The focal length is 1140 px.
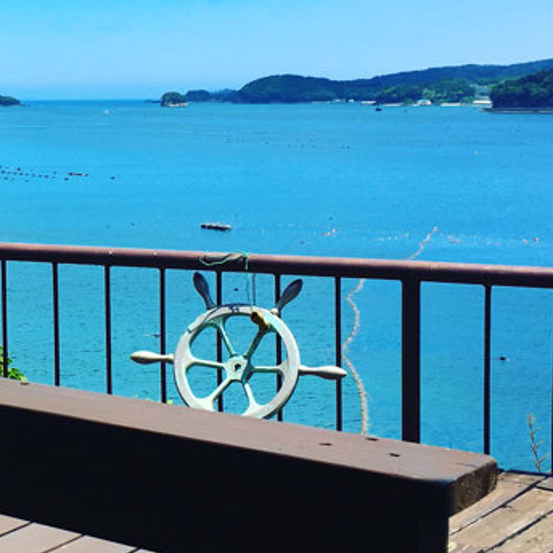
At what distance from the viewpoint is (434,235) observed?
72293 mm

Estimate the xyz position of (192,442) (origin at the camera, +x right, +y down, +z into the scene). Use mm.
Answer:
(-94, 183, 1264)

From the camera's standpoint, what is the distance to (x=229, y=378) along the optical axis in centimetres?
516

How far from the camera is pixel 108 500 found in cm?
136

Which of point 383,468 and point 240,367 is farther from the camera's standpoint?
point 240,367

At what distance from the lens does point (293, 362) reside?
15.4 ft

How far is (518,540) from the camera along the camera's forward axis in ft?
13.1

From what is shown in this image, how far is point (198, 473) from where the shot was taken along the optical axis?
128 centimetres

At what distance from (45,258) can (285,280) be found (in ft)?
130

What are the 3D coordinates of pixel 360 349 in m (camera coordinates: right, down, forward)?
(3.64, 3.16, 49.87)

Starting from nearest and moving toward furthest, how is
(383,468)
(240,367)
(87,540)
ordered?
(383,468), (87,540), (240,367)

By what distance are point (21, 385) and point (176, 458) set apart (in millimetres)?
315

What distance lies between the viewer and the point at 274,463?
1216 millimetres

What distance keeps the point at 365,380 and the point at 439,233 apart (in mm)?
29145

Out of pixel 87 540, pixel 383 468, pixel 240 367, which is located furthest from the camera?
pixel 240 367

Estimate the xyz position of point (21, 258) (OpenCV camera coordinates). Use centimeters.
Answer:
(-111, -8, 493)

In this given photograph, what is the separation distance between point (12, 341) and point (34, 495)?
5375cm

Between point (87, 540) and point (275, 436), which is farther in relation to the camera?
point (87, 540)

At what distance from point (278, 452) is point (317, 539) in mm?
98

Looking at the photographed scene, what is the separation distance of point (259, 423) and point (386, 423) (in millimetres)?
42035

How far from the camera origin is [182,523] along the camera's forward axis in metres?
1.31

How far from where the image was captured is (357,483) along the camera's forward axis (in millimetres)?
1156

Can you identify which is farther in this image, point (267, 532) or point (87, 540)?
point (87, 540)
